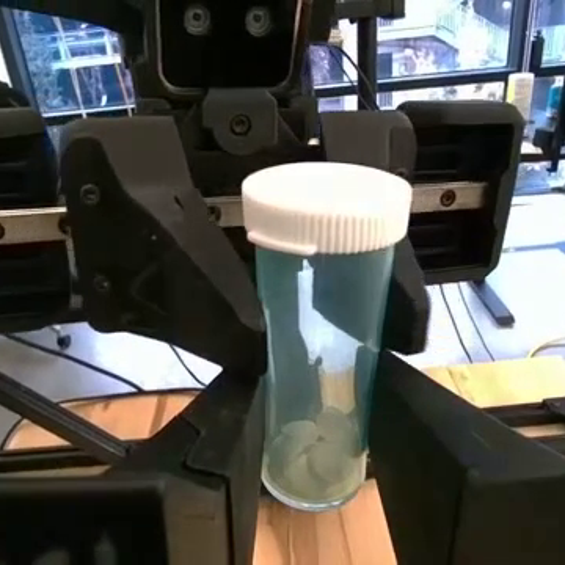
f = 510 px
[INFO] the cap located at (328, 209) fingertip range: 1.7 in
